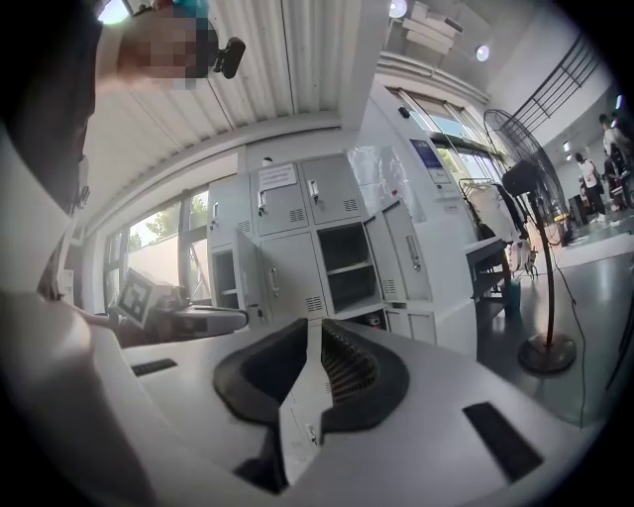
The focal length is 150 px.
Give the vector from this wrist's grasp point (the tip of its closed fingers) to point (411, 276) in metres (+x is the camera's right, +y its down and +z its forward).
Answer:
(0.390, 0.059, 0.429)

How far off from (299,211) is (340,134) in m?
1.33

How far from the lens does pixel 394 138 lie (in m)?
1.44

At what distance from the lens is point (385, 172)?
0.89m

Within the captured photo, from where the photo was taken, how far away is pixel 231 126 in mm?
1275

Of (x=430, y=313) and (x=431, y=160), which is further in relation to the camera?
(x=431, y=160)

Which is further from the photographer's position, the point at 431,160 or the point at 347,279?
the point at 431,160

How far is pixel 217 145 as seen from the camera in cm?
127.8

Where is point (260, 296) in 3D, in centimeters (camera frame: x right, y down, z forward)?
(-27.3, 23.3, 68.5)

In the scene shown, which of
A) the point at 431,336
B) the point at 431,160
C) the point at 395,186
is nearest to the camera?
the point at 431,336

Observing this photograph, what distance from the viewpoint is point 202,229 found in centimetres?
154.1

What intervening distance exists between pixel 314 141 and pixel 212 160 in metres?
1.19

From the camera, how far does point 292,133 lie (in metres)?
1.44

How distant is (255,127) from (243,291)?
178.3 cm

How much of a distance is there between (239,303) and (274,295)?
0.26 meters

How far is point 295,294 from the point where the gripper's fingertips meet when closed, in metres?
0.61

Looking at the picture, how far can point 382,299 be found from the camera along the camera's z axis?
0.68m

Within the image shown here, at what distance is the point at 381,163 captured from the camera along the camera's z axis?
0.91m

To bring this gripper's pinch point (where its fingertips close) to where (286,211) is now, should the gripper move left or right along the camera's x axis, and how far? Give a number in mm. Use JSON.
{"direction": "left", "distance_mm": 149}

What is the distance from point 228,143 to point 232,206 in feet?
3.80

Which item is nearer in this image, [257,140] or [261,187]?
[261,187]

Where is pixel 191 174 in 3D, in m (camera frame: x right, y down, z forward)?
(-1.536, -0.917, 1.414)

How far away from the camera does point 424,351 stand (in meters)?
0.05

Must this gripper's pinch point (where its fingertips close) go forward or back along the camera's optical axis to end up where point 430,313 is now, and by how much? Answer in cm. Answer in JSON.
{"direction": "forward", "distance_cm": 33.3}

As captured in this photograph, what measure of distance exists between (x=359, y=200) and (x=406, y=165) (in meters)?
1.13

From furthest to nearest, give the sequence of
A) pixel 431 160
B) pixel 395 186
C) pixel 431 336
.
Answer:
pixel 431 160 > pixel 395 186 > pixel 431 336

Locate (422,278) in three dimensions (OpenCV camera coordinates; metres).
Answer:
(0.403, 0.113, 0.492)
